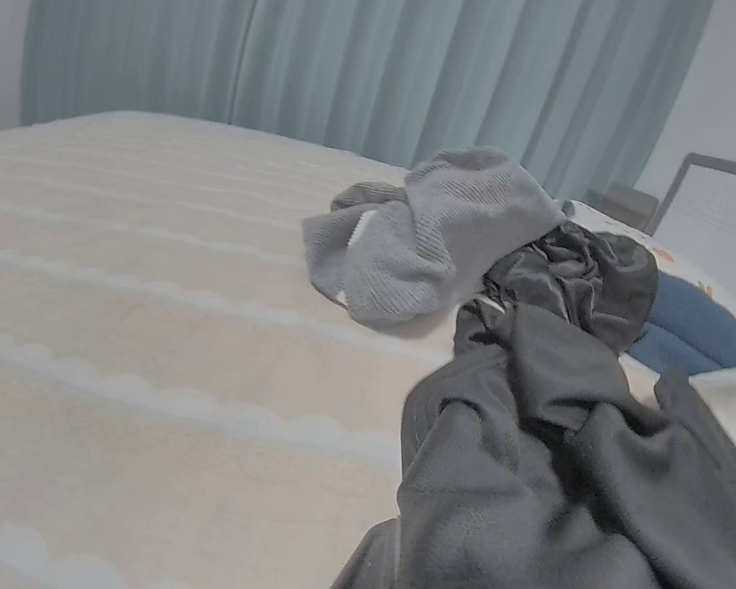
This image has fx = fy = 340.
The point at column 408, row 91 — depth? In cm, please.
Close to 122.1 centimeters.
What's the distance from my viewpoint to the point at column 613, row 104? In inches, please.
Somewhere near 43.9 inches.
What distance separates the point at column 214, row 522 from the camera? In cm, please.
Looks like 9.1 centimeters.
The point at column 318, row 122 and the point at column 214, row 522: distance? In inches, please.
roughly 57.5 inches
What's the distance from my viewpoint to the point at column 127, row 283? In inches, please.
It's roughly 7.5 inches from the lens.
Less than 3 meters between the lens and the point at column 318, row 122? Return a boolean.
True
